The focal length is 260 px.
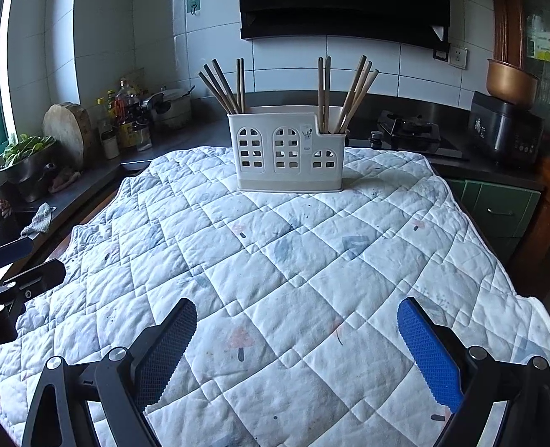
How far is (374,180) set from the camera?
1.559ft

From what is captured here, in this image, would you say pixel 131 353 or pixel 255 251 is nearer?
pixel 131 353

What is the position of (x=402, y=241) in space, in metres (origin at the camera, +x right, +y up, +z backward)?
(0.174, -0.024, -0.322)

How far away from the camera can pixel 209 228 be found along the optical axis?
14.79 inches

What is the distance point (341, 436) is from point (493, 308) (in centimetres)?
22.0

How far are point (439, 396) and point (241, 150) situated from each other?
428mm

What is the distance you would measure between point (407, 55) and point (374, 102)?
0.289 metres

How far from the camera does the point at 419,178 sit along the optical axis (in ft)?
1.570

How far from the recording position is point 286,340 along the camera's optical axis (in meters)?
0.222

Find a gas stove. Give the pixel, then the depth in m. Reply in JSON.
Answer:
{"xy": [411, 130], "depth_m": 0.782}

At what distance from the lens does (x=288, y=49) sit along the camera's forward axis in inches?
37.29

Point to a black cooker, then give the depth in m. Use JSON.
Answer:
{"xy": [505, 128], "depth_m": 0.554}

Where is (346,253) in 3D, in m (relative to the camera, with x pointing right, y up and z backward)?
(0.090, -0.038, -0.317)

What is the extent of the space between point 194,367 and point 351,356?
0.467 ft

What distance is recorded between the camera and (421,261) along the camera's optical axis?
28.9 cm

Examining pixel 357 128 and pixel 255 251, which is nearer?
pixel 255 251

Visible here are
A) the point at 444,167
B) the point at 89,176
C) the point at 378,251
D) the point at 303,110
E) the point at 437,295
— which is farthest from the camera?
the point at 89,176

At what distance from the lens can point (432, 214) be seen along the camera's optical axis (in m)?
0.369

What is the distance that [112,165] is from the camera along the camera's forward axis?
2.573 feet
